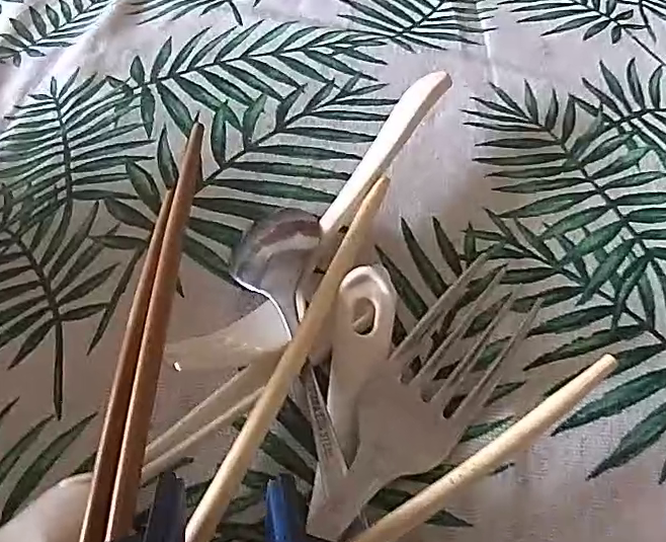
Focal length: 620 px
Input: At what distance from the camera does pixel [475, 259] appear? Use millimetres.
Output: Looks like 187 mm.
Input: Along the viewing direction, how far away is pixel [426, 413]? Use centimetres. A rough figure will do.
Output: 15 cm from the camera.
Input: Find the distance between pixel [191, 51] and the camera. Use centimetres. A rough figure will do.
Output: Looks like 28 cm.
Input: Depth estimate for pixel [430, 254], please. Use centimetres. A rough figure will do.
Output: Maybe 19 cm.
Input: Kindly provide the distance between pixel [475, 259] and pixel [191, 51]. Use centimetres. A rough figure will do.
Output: Close to 17 cm.
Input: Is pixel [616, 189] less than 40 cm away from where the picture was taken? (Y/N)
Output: Y
